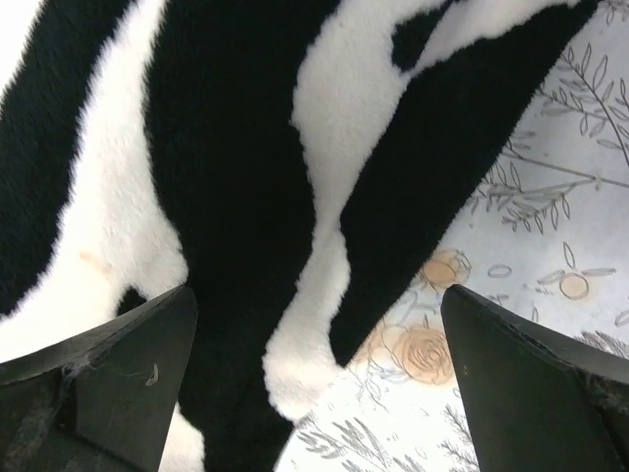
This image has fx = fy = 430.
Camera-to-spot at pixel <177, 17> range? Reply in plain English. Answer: About 4.0 in.
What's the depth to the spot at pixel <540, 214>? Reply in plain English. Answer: Somewhere near 6.1 in.
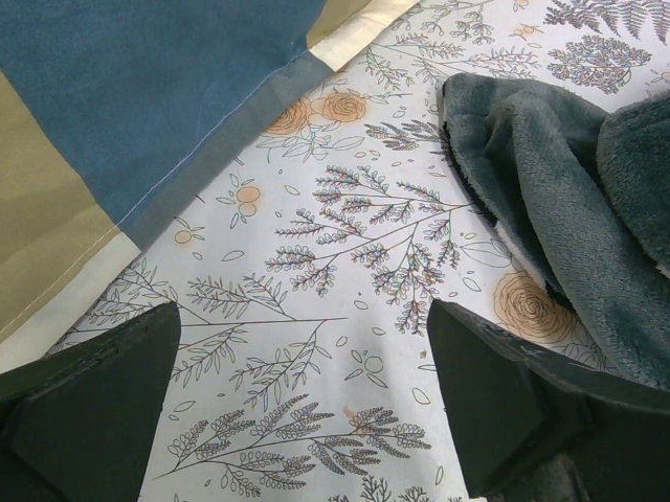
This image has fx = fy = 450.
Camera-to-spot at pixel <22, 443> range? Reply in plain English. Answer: About 2.6 in.
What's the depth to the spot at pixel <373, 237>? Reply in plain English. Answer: Somewhere near 9.3 in.
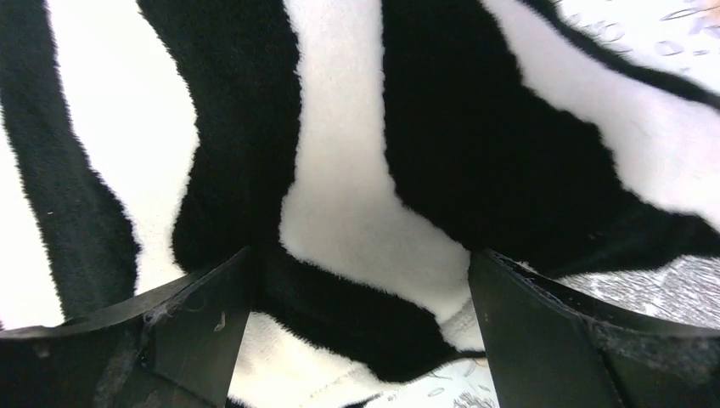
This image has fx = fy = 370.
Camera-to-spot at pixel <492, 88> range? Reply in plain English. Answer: About 5.2 in.
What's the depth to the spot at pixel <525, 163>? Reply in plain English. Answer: Somewhere near 5.5 in.
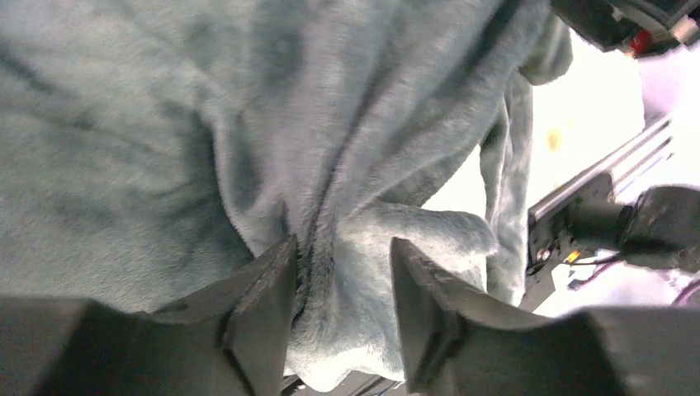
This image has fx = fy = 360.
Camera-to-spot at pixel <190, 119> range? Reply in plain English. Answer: About 6.6 in.
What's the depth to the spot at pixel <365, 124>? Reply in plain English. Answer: Somewhere near 7.3 in.
